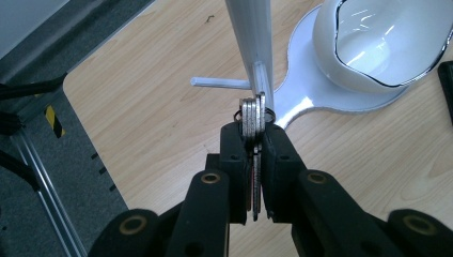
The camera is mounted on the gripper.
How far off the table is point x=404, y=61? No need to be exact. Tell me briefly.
Its height is 3 cm.
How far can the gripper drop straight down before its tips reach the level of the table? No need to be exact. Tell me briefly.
The tips are 21 cm up.
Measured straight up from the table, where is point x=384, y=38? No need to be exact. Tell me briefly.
It's 2 cm up.
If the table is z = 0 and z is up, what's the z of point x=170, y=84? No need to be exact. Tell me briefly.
It's 0 cm up.
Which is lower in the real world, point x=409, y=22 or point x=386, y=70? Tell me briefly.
Point x=386, y=70 is lower.
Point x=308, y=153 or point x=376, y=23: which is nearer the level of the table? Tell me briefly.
It's point x=308, y=153.
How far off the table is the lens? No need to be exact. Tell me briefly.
It's 33 cm up.
